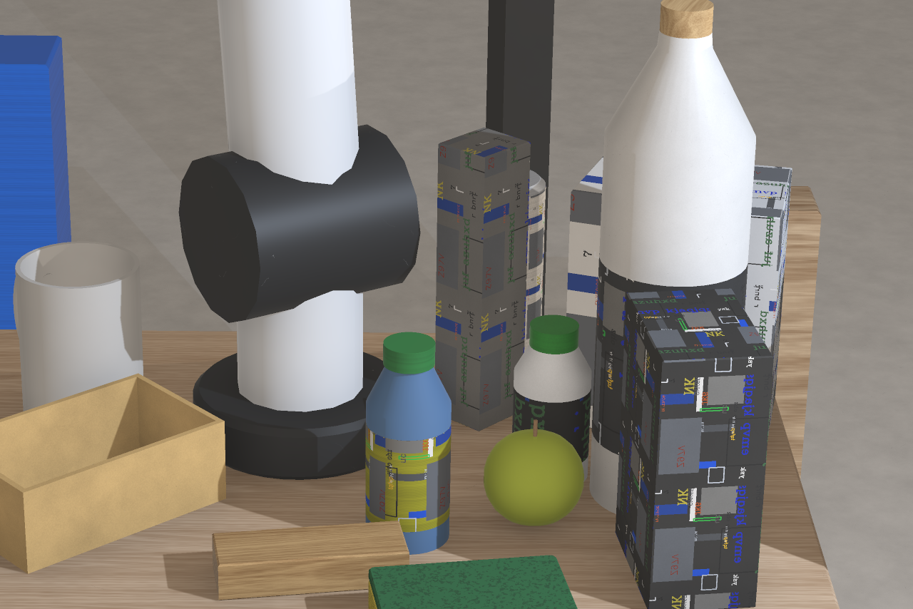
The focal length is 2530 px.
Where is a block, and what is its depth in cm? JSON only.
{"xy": [304, 558], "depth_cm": 143.0}
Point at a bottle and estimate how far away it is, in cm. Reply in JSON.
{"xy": [554, 384], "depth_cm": 153.3}
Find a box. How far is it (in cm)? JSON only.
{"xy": [692, 448], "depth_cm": 138.7}
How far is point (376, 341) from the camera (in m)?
1.761
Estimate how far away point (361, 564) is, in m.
1.437
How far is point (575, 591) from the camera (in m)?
1.448
